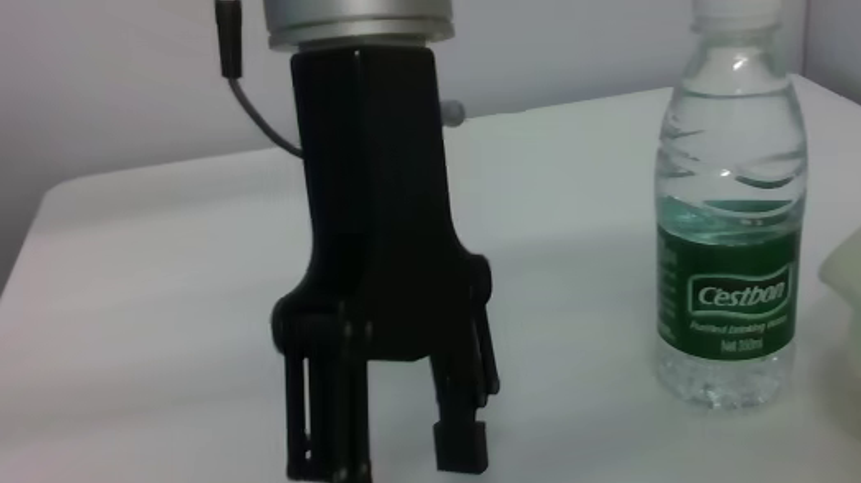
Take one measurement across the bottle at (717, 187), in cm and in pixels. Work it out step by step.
Physical size ≈ 5.8 cm
Edge pixels: (656, 187), (805, 187)
Size in pixels = 805 − 656 = 149 px
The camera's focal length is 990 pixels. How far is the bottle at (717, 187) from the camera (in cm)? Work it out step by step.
Depth = focal length × physical size / size in pixels = 990 × 5.8 / 149 = 38.5 cm
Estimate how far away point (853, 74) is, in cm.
80.4
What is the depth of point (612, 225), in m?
0.602
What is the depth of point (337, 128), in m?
0.293
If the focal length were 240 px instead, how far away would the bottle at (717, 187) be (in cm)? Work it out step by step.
Depth = focal length × physical size / size in pixels = 240 × 5.8 / 149 = 9.3 cm
